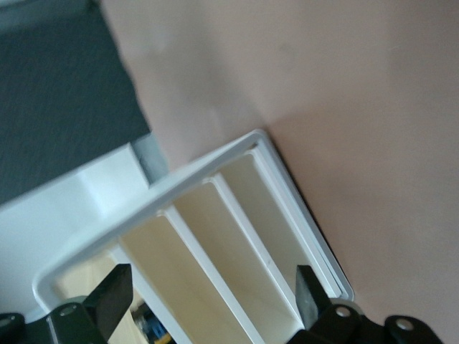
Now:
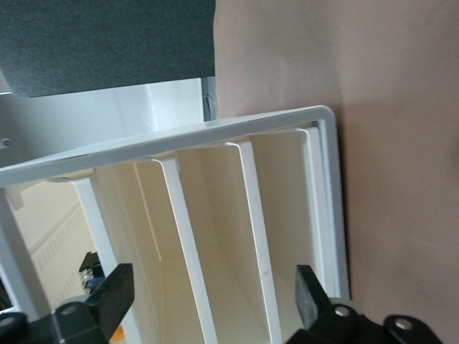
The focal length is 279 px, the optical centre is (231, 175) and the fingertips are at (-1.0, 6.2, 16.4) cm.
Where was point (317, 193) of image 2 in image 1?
[278, 192]
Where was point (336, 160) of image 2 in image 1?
[281, 164]
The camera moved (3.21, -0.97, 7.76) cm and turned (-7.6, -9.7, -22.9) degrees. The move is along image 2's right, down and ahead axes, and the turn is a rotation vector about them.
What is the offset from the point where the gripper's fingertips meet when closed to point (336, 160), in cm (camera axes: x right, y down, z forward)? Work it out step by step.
Same point in image 1: (281, 164)
Lens distortion: small
With the camera's turn undone = (281, 164) rotated by (7.6, 9.7, 22.9) degrees = (339, 157)
Shift in x = 339 − 336 = 3 px, too small to triangulate
Depth by eye ≈ 26.1 cm
Right of the camera = (x − centre x) × depth ÷ focal length = (336 − 231) × 26.1 ÷ 279 = 9.8 cm
Down from the camera = (y − centre y) × depth ÷ focal length = (160 − 175) × 26.1 ÷ 279 = -1.4 cm
Offset = (right, down, depth) − fingertips = (9.8, -1.4, 26.1) − (-1.0, 6.2, 16.4) = (10.8, -7.6, 9.7) cm
Would the fingertips close on that exact spot? no
